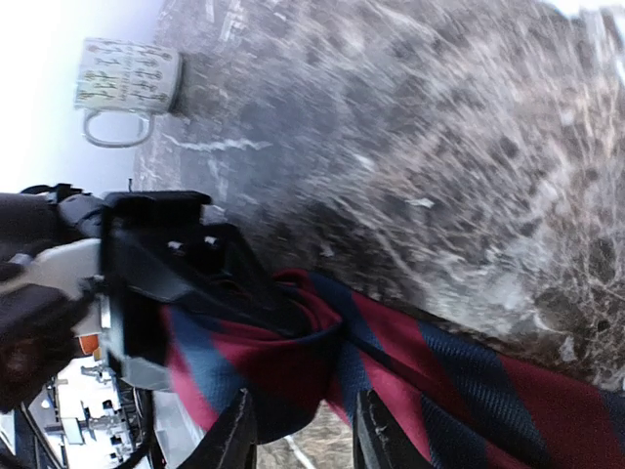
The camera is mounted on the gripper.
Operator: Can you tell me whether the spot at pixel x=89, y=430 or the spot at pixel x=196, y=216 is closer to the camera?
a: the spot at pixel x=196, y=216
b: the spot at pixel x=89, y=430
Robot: a
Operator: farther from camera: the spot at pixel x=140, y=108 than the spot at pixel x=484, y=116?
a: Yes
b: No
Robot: a
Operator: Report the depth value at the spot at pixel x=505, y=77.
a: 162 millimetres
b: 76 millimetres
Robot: b
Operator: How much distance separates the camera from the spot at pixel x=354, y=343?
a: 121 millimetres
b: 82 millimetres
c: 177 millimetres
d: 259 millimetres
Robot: a
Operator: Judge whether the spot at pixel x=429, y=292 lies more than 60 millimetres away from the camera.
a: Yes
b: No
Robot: a
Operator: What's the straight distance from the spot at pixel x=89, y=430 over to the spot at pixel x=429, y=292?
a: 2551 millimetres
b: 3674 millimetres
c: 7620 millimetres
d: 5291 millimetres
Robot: b
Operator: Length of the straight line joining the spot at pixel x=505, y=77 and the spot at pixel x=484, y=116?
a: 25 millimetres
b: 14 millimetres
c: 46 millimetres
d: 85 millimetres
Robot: b
